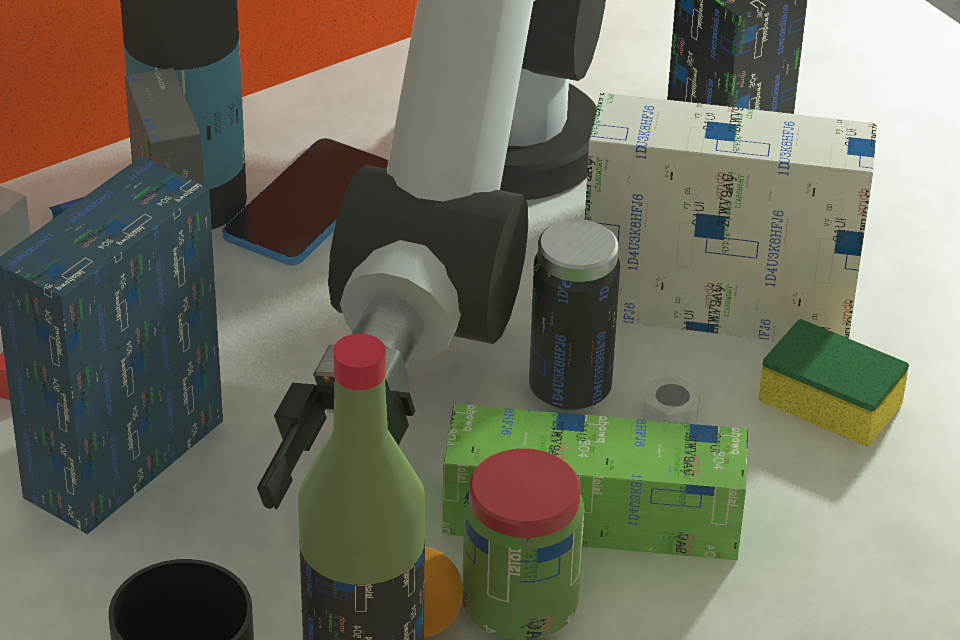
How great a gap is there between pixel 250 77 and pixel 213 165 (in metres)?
0.358

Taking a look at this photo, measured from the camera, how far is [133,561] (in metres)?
1.745

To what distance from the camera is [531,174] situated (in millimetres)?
2045

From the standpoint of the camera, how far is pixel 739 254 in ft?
6.200

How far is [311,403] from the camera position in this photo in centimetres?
172.9

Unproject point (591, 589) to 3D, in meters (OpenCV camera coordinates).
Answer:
(0.075, 0.182, 1.733)

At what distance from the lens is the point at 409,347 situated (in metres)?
1.765

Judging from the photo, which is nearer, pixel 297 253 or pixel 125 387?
pixel 125 387

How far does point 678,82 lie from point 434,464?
394mm

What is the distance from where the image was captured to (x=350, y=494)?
1.493 meters

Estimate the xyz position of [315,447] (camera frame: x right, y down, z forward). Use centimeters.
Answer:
(-11.8, 9.1, 183.6)

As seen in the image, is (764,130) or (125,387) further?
(764,130)

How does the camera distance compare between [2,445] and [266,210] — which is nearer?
[2,445]

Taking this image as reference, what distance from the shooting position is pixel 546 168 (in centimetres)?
204.6

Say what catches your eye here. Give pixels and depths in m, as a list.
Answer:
- sponge (833,382): 1.840 m

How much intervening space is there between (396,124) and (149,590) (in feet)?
1.330

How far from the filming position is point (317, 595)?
5.069 feet

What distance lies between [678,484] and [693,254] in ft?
0.791
